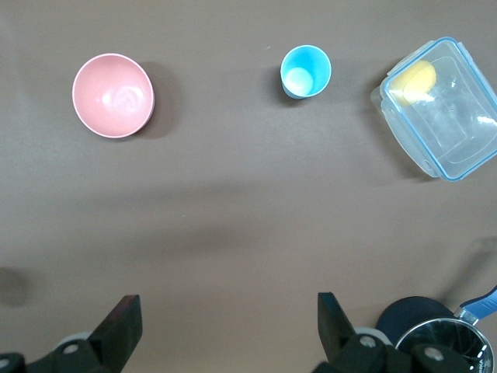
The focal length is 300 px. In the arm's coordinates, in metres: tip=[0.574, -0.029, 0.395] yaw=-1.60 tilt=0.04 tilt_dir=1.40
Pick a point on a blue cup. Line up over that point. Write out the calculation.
Blue cup: pixel (306, 65)
Where the gripper would land: (251, 196)
Gap right in the picture ~ 0.097 m
Gap up in the picture ~ 0.226 m
Picture right, in the arm's axes = (cos(yaw), sin(yaw)) = (cos(-1.60), sin(-1.60)) = (-0.029, -1.000)
Picture up, in the arm's axes = (-sin(yaw), cos(yaw)) = (1.000, -0.029)
Move = gap right * picture right + gap up * picture up = 0.097 * (-0.029, -1.000) + 0.226 * (1.000, -0.029) = (0.223, -0.104) m
New position = tip + move = (0.574, -0.029) + (0.223, -0.104) = (0.797, -0.133) m
Length of the move = sqrt(0.223**2 + (-0.104)**2) = 0.246 m
Lined up to begin with (within 0.02 m)? 0.246 >= 0.02, so no
